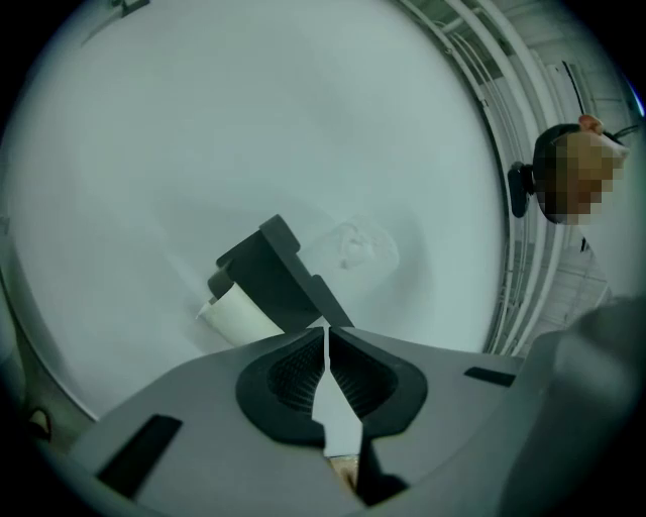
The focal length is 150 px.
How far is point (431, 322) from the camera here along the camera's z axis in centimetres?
41.1

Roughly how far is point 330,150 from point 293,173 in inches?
2.83

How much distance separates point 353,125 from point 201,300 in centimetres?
36.5

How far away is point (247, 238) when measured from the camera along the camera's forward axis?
0.583 ft

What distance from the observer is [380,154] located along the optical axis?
23.9 cm

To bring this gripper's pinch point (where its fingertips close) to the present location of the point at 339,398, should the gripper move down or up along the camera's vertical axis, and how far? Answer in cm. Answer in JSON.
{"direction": "down", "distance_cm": 31.4}

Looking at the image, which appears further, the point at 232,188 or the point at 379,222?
the point at 379,222

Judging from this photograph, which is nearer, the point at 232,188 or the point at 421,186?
the point at 232,188

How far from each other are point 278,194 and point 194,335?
0.245 meters

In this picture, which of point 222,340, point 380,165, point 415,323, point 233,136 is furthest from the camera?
point 415,323

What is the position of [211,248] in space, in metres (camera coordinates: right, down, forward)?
(-0.143, -0.011, 0.172)

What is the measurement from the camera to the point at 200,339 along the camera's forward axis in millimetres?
181

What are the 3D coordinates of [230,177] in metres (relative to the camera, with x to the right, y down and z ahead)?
(-0.117, -0.103, 0.166)

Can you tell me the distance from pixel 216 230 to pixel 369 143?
0.283 m

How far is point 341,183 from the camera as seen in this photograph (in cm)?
22.2

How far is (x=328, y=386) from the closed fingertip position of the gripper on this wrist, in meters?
0.303

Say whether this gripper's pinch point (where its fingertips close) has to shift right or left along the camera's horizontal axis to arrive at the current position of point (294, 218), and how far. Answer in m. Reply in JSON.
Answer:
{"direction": "left", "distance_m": 0.046}

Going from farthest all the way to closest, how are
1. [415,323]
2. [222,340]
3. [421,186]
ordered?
[415,323] > [421,186] > [222,340]

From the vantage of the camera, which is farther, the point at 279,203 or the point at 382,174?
the point at 382,174

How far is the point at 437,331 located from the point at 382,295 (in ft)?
1.273

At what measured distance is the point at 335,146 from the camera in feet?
0.682

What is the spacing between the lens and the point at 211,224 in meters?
0.168

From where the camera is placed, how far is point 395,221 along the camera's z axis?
276 mm

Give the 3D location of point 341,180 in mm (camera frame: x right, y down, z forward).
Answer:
(31, -121, 222)

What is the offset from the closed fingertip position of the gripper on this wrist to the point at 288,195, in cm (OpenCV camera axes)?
(-5.4, -13.9, 8.8)

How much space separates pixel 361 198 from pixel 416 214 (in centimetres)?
15.1

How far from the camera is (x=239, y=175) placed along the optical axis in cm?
17.0
